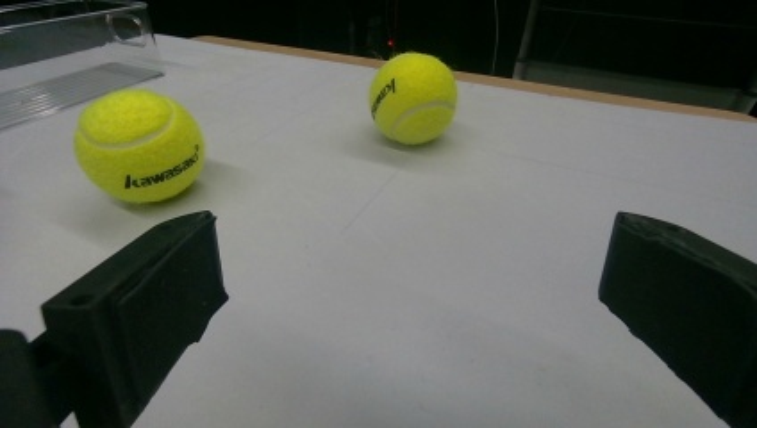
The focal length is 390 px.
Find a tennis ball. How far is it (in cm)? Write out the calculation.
Position in the image: (138, 138)
Edges: (139, 90), (139, 202)
Apparent span = 202 − 90 = 112 px
Actual span ≈ 6.3 cm
Depth = focal length × actual span ÷ apparent span = 390 × 6.3 ÷ 112 = 21.9 cm
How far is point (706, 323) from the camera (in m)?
0.069
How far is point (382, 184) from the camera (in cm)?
25.7
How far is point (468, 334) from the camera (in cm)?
16.4
